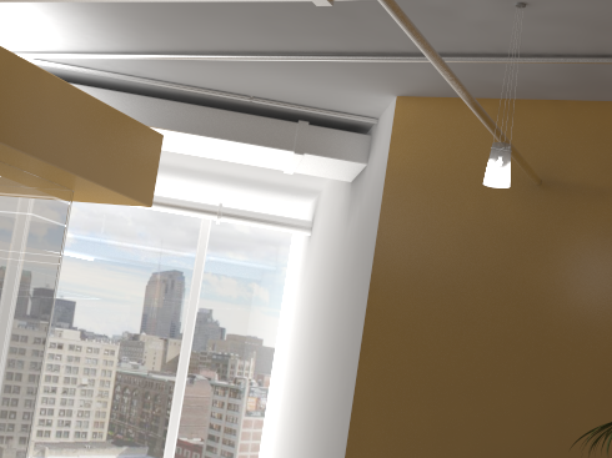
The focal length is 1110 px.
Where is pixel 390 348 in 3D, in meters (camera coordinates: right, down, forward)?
(0.72, 1.03, 9.49)

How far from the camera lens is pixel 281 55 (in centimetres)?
919

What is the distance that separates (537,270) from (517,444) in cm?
144

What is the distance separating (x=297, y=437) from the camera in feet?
42.4

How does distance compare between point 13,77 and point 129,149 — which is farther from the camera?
point 129,149

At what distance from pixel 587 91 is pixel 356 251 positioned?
2809 mm

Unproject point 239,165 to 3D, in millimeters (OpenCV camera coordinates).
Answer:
(-841, -797, 13960)

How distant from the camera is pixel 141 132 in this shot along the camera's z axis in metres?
10.2

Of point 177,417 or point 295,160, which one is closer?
point 295,160

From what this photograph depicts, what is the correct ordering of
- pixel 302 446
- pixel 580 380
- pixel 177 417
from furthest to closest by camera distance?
1. pixel 177 417
2. pixel 302 446
3. pixel 580 380

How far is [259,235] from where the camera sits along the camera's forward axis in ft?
58.4

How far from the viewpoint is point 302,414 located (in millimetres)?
12795

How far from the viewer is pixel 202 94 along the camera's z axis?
1084cm

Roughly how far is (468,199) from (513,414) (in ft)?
6.12

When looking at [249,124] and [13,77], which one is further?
[249,124]

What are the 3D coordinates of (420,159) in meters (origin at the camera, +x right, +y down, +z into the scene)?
(1.00, -0.61, 9.74)

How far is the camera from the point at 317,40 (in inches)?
345

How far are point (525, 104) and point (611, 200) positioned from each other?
1118 millimetres

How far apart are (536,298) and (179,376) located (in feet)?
30.3

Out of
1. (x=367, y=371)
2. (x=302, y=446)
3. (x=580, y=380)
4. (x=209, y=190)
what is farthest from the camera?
(x=209, y=190)

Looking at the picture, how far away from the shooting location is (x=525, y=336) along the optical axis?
29.7ft

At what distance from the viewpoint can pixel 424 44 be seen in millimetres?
6269

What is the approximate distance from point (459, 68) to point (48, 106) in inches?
130
